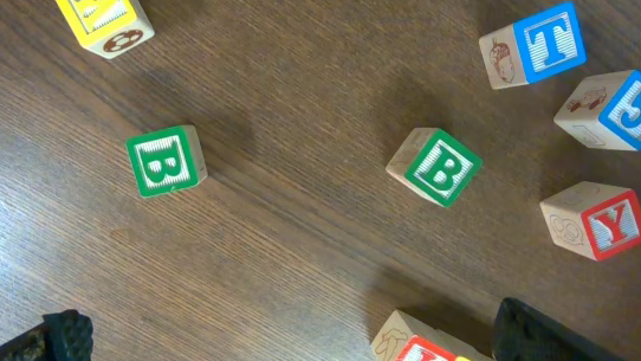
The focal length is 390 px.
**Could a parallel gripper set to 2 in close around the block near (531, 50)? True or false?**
True

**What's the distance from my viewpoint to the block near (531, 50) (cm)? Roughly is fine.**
18 cm

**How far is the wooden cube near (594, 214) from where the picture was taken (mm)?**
199 mm

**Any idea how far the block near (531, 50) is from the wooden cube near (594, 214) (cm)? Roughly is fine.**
9 cm

